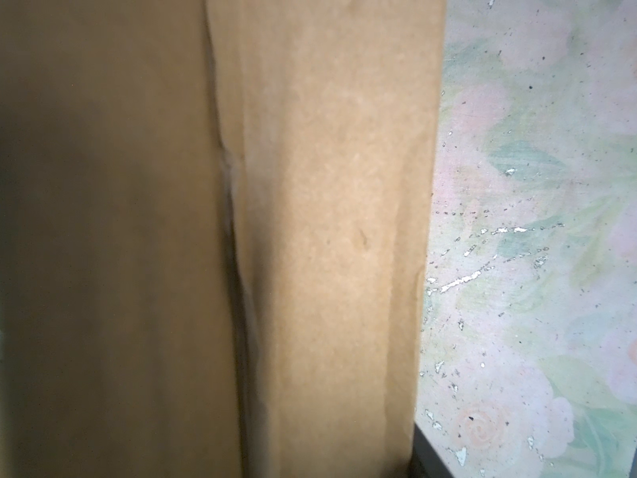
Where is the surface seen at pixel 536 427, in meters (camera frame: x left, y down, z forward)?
(-0.177, 0.142, 0.200)

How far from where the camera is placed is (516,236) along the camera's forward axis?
7.88 inches

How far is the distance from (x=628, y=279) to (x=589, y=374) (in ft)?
0.236

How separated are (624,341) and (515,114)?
0.176 meters

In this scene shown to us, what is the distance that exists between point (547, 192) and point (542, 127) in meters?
0.044

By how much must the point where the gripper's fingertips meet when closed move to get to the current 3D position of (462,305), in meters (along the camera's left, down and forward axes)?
(-0.114, -0.007, 0.119)

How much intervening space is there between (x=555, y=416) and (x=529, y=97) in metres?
0.228

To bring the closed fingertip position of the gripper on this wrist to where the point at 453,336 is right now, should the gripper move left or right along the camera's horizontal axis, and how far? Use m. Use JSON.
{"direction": "right", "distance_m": 0.109}

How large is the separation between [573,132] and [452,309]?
0.145 m

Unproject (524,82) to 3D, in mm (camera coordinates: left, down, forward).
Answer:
(-148, -104, 197)

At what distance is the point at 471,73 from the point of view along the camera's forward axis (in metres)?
0.204

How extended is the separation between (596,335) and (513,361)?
0.196ft

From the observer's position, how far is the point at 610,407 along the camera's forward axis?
0.190m

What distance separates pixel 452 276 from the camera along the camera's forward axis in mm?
210

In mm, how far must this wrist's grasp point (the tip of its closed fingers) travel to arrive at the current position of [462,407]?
185

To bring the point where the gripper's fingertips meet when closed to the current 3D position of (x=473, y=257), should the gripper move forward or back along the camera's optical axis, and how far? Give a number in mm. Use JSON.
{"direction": "forward", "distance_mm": 117}

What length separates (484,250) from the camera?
20.5 cm

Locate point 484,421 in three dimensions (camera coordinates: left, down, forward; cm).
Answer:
(-13.8, 14.2, 20.8)

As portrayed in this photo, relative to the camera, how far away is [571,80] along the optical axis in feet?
0.628

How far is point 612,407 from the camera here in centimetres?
18.9

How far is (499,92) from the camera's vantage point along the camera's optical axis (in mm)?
201

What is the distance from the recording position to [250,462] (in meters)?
0.066
